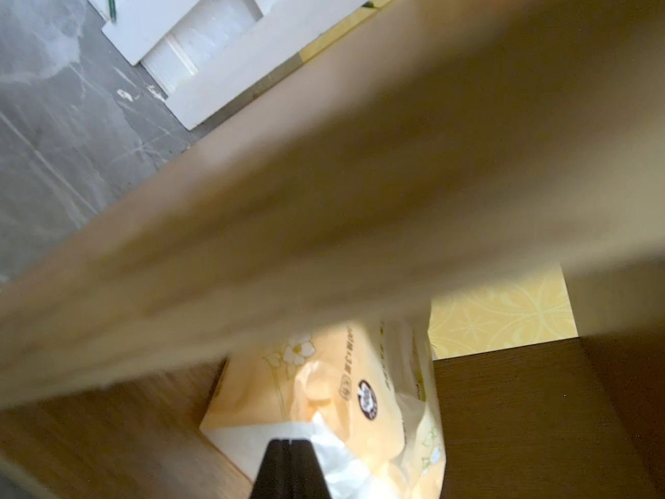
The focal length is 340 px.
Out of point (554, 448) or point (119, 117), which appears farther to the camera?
point (554, 448)

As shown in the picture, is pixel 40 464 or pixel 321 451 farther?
pixel 321 451

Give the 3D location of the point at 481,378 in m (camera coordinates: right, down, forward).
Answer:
(0.137, 0.115, 0.344)

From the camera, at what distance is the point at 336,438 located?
0.101 metres

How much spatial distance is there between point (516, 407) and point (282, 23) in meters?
0.323

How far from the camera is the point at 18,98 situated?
10.4 centimetres

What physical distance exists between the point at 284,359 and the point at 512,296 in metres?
0.520

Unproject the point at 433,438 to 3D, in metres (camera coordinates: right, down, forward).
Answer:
(0.038, 0.070, 0.140)

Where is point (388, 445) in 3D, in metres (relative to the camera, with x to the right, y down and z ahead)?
(0.018, 0.062, 0.117)

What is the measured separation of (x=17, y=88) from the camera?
104mm

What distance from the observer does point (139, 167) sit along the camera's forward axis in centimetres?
14.2

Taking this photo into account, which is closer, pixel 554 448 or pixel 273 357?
pixel 273 357

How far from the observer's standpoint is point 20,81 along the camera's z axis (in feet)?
0.347

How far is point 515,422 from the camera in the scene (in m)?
0.304

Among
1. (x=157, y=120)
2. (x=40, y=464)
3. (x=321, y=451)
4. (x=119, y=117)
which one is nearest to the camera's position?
(x=40, y=464)

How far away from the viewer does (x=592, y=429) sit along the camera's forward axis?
0.280 metres

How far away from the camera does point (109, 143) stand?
13.2 centimetres

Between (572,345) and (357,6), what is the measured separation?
32.3 cm

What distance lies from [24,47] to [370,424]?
0.566ft

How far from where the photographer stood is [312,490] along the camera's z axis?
0.071 meters

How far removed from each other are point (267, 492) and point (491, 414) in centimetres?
30.2

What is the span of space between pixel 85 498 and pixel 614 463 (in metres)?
0.322

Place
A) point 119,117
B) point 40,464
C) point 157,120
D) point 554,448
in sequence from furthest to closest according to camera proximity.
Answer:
point 554,448, point 157,120, point 119,117, point 40,464
